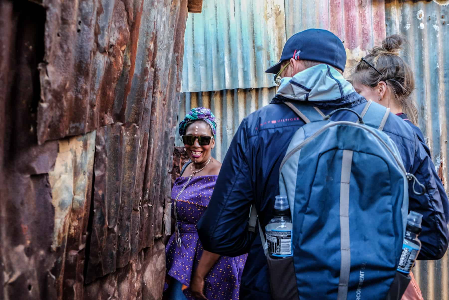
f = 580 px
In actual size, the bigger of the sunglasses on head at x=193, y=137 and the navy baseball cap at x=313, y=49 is the navy baseball cap.
